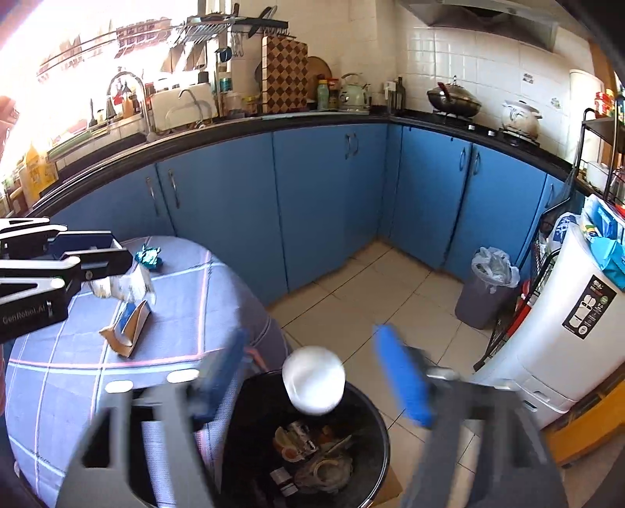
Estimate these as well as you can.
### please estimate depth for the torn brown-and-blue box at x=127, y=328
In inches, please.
It's roughly 8.9 inches from the lens.

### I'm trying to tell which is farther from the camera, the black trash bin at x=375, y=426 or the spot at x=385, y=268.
The spot at x=385, y=268 is deeper.

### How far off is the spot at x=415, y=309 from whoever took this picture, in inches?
About 41.6 inches.

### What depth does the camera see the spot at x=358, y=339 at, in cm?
Close to 94.2 centimetres.

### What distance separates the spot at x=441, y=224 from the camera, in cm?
It's about 109.3 centimetres away.

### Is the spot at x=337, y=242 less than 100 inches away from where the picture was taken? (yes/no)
Yes

